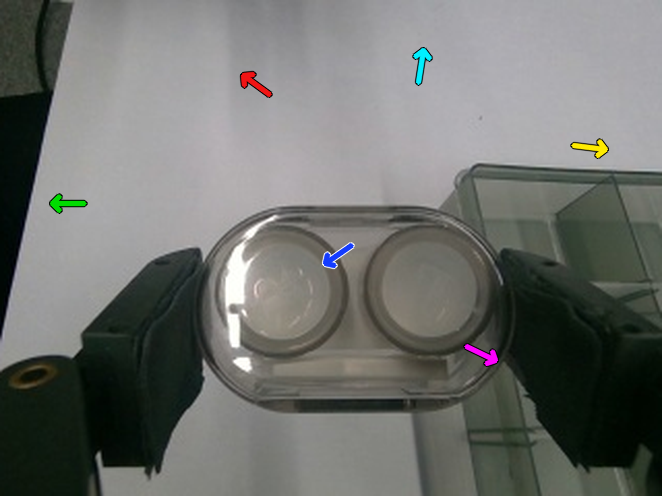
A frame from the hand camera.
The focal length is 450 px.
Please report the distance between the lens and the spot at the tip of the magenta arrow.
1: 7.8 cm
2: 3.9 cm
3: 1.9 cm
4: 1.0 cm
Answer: 1
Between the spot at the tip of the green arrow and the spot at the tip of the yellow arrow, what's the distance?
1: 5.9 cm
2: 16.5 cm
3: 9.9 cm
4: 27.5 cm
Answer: 4
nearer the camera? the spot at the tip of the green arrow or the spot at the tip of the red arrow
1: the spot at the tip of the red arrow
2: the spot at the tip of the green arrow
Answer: 2
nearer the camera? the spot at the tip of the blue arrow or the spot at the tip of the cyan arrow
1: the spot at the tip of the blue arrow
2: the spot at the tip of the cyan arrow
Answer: 1
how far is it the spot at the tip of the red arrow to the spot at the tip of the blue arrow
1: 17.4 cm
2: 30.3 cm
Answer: 1
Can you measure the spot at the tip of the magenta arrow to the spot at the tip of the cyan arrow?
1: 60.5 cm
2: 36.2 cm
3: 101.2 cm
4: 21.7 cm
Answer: 4
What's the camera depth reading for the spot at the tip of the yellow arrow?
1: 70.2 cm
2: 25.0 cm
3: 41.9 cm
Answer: 2
